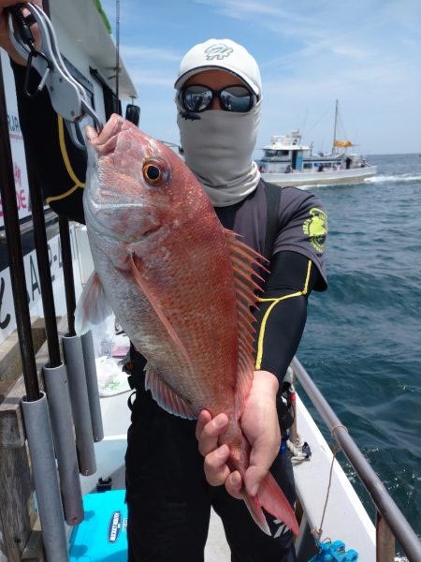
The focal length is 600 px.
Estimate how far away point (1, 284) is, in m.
1.513
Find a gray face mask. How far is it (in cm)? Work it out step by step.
Position in the image: (222, 152)
Endpoints: (210, 110), (236, 202)
Apparent size = sqrt((236 - 210)^2 + (202 - 110)^2) = 96 px
Actual size: about 19.9 cm
Depth = focal length * actual size / apparent size = 600 * 19.9 / 96 = 124.4 cm
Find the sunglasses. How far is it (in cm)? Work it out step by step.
Position in the image: (224, 96)
Endpoints: (179, 96), (256, 99)
Apparent size = sqrt((256 - 179)^2 + (99 - 96)^2) = 77 px
Actual size: about 15.4 cm
Depth = focal length * actual size / apparent size = 600 * 15.4 / 77 = 120.0 cm
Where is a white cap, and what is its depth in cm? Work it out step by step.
Position in the image: (222, 62)
Endpoints: (182, 58), (258, 67)
Apparent size = sqrt((258 - 182)^2 + (67 - 58)^2) = 77 px
Actual size: about 14.8 cm
Depth = focal length * actual size / apparent size = 600 * 14.8 / 77 = 115.3 cm
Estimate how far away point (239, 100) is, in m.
1.191
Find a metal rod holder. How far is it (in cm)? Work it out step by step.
Position in the image: (46, 479)
Endpoints: (35, 400), (57, 561)
Apparent size = sqrt((57 - 35)^2 + (561 - 400)^2) = 162 px
Actual size: about 29.8 cm
Depth = focal length * actual size / apparent size = 600 * 29.8 / 162 = 110.4 cm
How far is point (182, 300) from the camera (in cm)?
97.9
